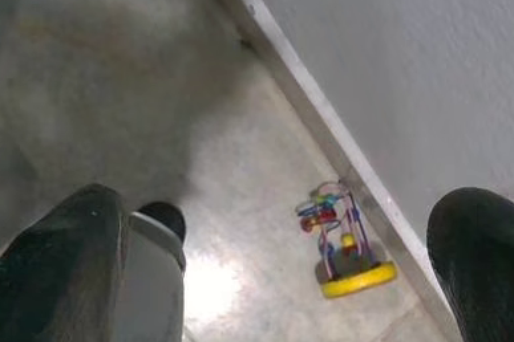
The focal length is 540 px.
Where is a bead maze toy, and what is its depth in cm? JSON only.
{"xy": [348, 269], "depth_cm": 63.1}
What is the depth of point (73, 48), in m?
0.630
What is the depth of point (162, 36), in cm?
63.6
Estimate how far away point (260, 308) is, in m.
0.638
